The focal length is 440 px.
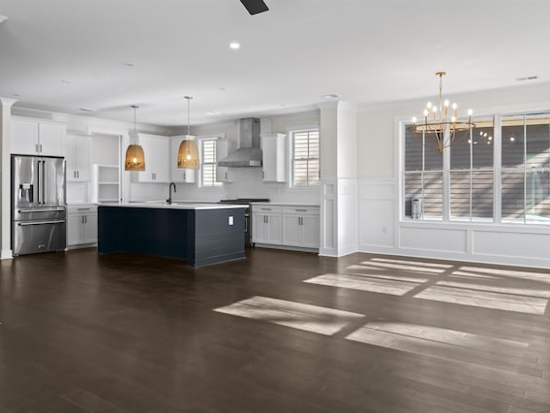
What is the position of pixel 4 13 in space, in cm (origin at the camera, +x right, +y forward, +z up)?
(-231, 385, 165)

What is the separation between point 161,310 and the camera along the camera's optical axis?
4234 mm

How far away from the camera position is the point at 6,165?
7.56 metres

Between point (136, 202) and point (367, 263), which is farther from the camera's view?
point (136, 202)

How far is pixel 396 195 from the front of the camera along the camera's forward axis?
769cm

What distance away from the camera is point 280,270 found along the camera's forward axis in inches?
250

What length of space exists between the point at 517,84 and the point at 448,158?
1498 mm

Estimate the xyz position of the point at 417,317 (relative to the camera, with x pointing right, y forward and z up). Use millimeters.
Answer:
(1286, 3947, -998)

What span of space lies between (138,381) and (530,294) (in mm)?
4225

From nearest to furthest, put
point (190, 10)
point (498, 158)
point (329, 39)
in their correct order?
point (190, 10) < point (329, 39) < point (498, 158)

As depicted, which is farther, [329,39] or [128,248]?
[128,248]

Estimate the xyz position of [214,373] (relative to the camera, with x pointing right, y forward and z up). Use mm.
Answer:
(-373, 2745, -1031)

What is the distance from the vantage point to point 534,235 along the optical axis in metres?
6.43

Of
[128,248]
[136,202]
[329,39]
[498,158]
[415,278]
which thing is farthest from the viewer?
[136,202]

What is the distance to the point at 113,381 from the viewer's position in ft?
8.65

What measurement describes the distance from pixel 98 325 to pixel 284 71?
3702 millimetres

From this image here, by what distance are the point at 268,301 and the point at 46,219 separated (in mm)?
5458

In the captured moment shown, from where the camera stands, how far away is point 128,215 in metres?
8.00

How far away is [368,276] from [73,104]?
19.5 ft

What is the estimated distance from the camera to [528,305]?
4323 millimetres

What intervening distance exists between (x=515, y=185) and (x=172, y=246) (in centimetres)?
549

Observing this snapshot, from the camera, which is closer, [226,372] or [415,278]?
[226,372]

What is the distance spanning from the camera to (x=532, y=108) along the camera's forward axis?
6417 mm
